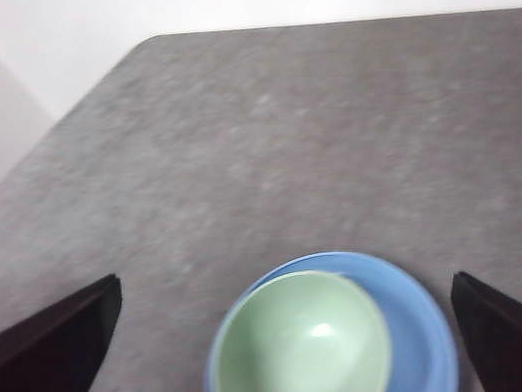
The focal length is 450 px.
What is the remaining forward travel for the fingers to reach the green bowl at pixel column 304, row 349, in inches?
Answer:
8.1 inches.
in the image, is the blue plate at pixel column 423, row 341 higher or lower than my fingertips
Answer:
Lower.
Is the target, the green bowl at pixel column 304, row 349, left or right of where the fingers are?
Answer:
Right.
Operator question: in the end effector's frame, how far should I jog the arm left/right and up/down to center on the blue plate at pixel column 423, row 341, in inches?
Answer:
Right: 4.3 inches / down: 7.0 inches.
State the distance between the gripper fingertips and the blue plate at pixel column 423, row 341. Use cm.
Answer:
27.9 centimeters.
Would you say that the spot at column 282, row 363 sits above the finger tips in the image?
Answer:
No.
